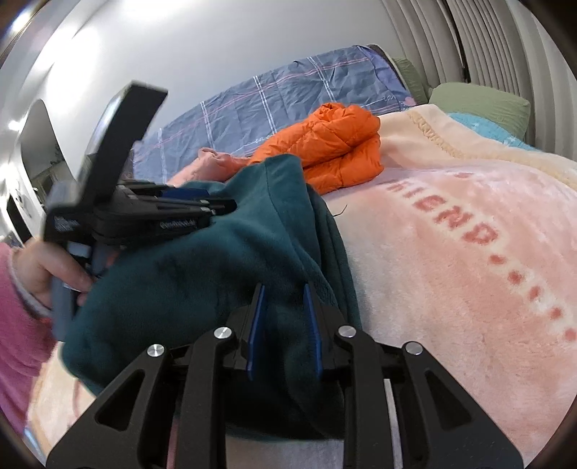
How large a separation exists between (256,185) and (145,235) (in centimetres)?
11.4

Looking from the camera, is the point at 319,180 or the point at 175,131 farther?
the point at 175,131

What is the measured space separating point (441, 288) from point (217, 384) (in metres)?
0.146

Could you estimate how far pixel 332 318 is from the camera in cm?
9.1

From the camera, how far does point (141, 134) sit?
106 mm

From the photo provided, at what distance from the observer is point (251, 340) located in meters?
0.077

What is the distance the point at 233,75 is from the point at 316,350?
4.290 ft

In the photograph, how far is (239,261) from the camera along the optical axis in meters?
0.126

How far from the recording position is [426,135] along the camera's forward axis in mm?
478

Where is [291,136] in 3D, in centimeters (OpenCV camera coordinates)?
(0.9, -14.5, 30.5)

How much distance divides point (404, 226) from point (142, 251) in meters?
0.213

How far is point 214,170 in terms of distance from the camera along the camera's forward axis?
1.148 ft

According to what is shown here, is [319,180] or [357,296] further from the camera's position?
[319,180]

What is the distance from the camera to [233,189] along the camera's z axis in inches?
9.12

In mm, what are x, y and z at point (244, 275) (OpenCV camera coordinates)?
(-23, 23, 124)

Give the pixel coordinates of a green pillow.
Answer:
(480, 105)

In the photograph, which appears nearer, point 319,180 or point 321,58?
point 319,180

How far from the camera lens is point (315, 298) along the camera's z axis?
0.345ft
